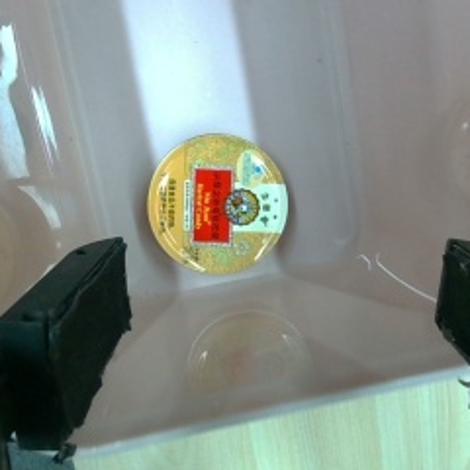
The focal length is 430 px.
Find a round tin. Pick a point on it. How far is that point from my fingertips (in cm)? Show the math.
Where the fingertips would meet: pixel (277, 259), depth ≈ 11.2 cm
Round tin: pixel (218, 198), depth ≈ 21.2 cm
Forward = object depth - fingertip depth = 21.2 - 11.2 = 10.0 cm
Right of the fingertips ≈ -2.2 cm
Down from the fingertips ≈ -2.4 cm
Distance = √(forward² + right² + down²) = √(10.0² + (-2.2)² + (-2.4)²) = 10.5 cm
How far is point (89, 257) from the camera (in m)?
0.08
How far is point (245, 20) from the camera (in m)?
0.22
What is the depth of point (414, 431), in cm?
27.2
